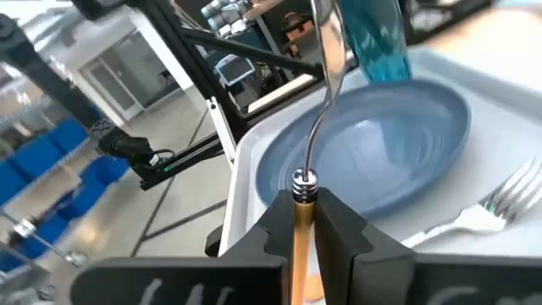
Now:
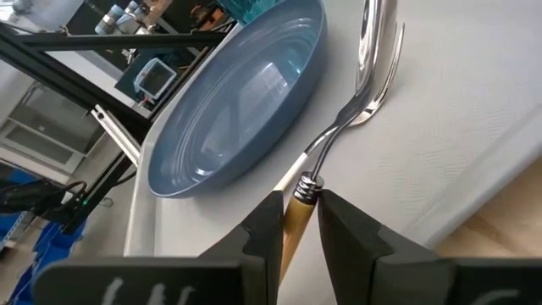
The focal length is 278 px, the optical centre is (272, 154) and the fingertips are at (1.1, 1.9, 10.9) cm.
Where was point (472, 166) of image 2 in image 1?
out of view
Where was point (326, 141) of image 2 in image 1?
[447, 234]
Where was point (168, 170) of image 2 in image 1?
[273, 186]
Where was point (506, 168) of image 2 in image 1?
out of view
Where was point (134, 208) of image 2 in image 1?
[232, 202]
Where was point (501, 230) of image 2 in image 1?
out of view
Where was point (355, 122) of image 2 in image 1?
[475, 228]
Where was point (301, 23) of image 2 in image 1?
[440, 109]
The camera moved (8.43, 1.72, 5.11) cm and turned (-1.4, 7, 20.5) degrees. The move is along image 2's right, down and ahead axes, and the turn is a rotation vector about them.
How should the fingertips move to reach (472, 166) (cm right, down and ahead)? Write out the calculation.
Match in image 1: out of view, so can't triangulate
Depth ≈ 11.5 cm
Right of the camera = (x − centre x) × depth / focal length = (472 − 272) × 11.5 / 278 = 8.3 cm
Down from the camera = (y − centre y) × depth / focal length = (166 − 154) × 11.5 / 278 = 0.5 cm
Offset = (right, down, depth) − fingertips = (8.3, 0.5, 11.5) − (1.1, 1.9, 10.9) = (7.2, -1.4, 0.6) cm
If I closed now, would that point be between the fingertips? no
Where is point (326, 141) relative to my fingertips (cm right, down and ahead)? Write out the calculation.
Match in image 1: (447, 234)
Lens distortion: small
Corrected for the turn = (447, 234) rotated by (1.4, -7, -20.5) degrees = (417, 166)
Shift in x = 417 − 326 = 91 px
Pixels from centre = 417 − 272 = 145 px
Depth = (focal length × move right − pixels from centre × move ahead) / shift = (278 × 8.43 − 145 × 5.11) / 91 = (2343.54 − 740.95) / 91 = 1602.59 / 91 = 17.6 cm
Right of the camera = (x − centre x) × depth / focal length = (326 − 272) × 17.6 / 278 = 3.4 cm
Down from the camera = (y − centre y) × depth / focal length = (141 − 154) × 17.6 / 278 = -0.8 cm
Offset = (right, down, depth) − fingertips = (3.4, -0.8, 17.6) − (1.1, 1.9, 10.9) = (2.3, -2.7, 6.7) cm
If I closed now, would that point be between the fingertips? no
